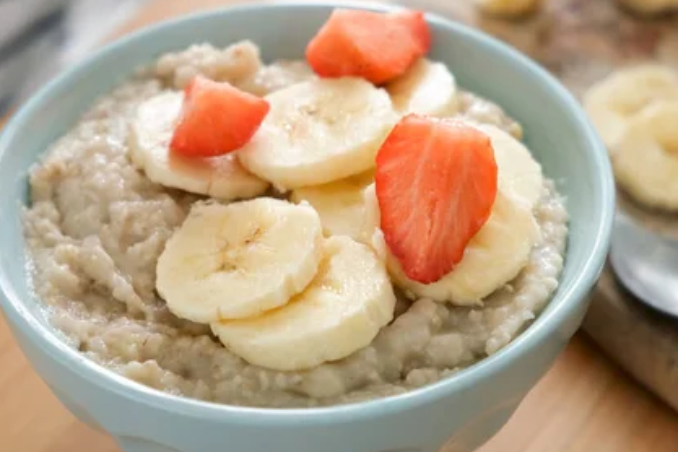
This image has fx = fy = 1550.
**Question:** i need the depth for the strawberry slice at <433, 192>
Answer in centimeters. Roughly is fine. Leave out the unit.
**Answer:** 30

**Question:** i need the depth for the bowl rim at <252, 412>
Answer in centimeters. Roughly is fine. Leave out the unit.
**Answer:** 28

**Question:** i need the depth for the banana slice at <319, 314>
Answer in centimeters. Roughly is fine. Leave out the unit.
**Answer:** 30

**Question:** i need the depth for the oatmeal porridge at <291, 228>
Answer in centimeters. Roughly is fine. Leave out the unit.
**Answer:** 31

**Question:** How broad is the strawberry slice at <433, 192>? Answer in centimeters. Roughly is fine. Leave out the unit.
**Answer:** 2

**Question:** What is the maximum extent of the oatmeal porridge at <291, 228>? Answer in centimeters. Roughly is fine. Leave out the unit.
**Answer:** 11

